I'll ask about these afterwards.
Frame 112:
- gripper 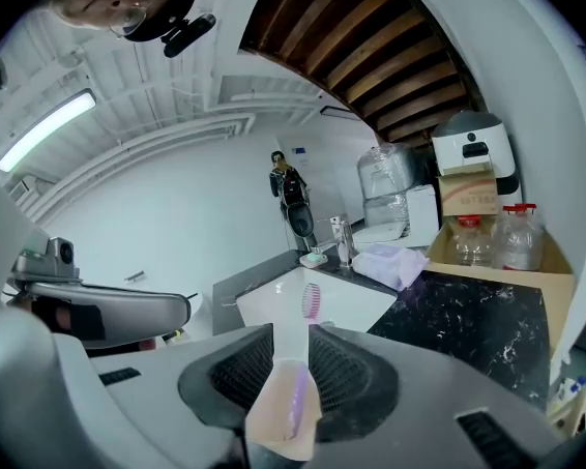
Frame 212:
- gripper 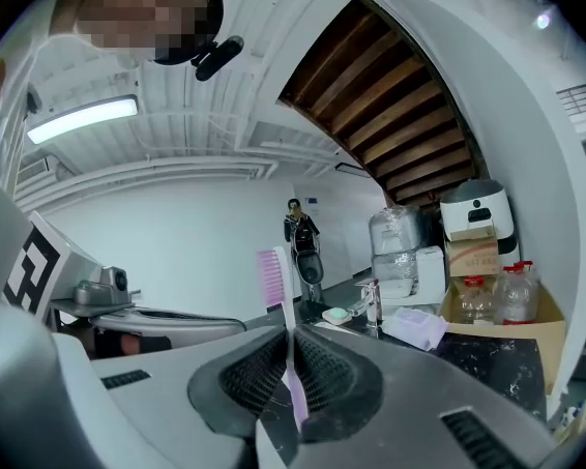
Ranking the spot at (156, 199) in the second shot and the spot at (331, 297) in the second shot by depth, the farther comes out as the spot at (331, 297) in the second shot.
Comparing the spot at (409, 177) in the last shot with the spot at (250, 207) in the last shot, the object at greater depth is the spot at (250, 207) in the last shot.
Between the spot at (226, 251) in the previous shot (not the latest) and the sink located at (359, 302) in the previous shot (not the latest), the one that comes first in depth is the sink located at (359, 302) in the previous shot (not the latest).
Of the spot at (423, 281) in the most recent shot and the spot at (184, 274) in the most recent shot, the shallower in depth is the spot at (423, 281) in the most recent shot.
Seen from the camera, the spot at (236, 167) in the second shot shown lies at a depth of 2.12 m.
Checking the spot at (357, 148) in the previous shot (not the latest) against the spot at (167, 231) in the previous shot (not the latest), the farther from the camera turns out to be the spot at (357, 148) in the previous shot (not the latest).
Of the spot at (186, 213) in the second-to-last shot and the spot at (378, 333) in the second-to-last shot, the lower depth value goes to the spot at (378, 333) in the second-to-last shot.
